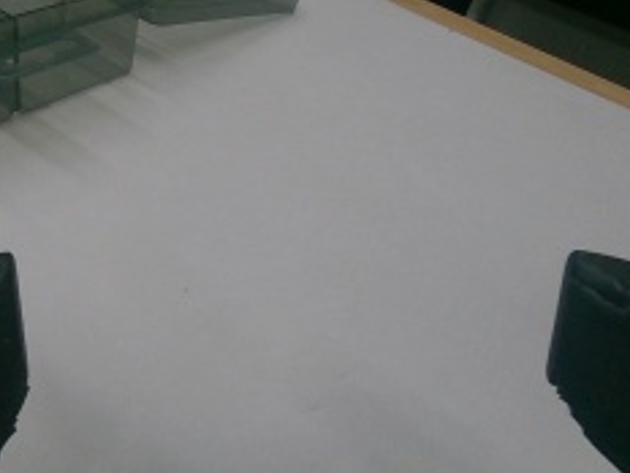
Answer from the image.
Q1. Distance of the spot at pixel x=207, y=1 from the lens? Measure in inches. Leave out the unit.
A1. 10.7

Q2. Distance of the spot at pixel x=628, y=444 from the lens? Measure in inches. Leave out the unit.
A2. 3.2

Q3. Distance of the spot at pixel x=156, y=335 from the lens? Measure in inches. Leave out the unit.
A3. 6.3

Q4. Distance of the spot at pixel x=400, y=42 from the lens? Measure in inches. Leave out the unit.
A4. 14.5

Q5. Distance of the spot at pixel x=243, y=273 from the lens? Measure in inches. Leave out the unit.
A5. 7.4

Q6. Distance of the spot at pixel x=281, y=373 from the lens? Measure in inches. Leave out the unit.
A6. 6.5

